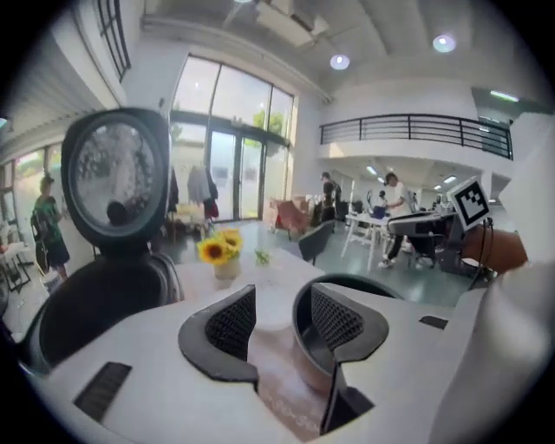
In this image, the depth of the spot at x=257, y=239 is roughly 2.6 metres.
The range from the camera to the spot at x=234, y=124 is 2.8 metres.
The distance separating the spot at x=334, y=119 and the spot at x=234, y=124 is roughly 3.5 metres.
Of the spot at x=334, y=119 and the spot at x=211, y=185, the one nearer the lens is the spot at x=211, y=185.
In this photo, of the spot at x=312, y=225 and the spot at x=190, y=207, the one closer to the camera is the spot at x=190, y=207.
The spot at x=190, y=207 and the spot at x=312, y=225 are 3.4 metres apart.
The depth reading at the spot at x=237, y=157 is 3.1 metres.
